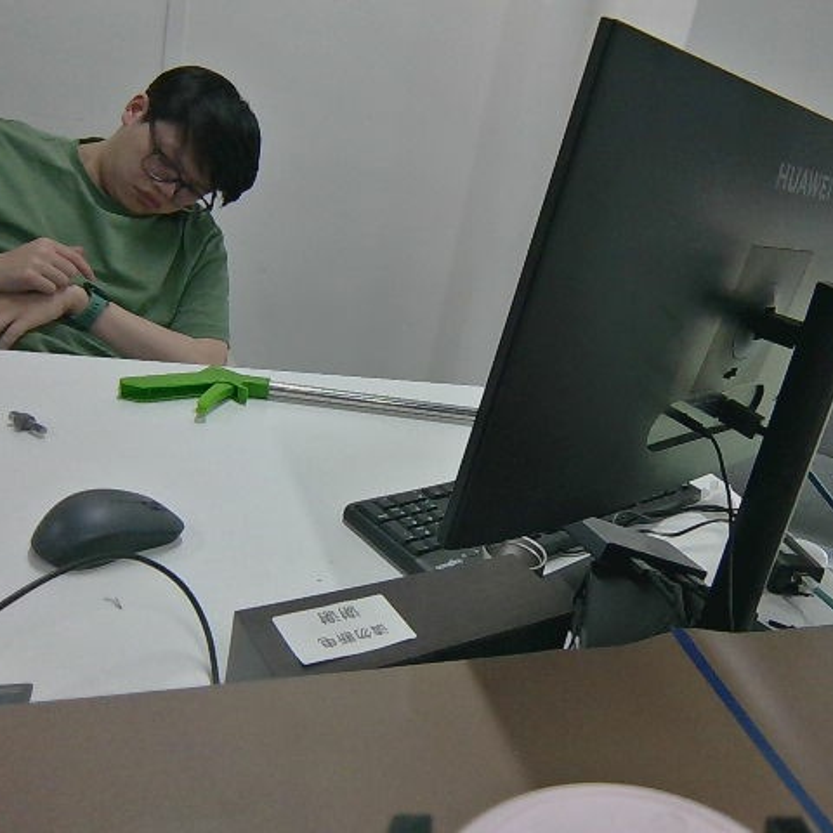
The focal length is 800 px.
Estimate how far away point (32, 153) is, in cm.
124.9
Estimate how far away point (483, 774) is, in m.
0.386
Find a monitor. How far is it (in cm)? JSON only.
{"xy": [703, 200], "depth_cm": 50.5}
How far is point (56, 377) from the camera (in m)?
0.883
